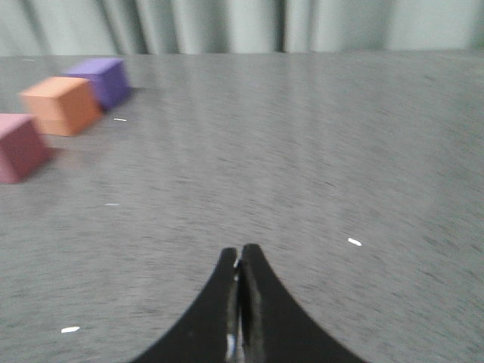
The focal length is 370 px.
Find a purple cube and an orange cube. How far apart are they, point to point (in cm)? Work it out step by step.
Purple cube: pixel (104, 72), depth ≈ 53.9 cm
Orange cube: pixel (63, 103), depth ≈ 48.7 cm
Difference across the image ≈ 6.6 cm
Depth difference = 53.9 - 48.7 = 5.2 cm
Total distance = √(difference across the image² + depth difference²) = √(6.6² + 5.2²) = 8.4 cm
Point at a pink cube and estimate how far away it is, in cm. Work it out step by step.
Location: (24, 150)
Opposite edges: (25, 114), (25, 176)
Size in pixels = 176 - 114 = 62 px
Real size ≈ 7.2 cm
Depth = focal length × real size / size in pixels = 370 × 7.2 / 62 = 43.0 cm
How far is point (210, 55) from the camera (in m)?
0.69
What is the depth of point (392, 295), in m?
0.25
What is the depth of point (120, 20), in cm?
75.7
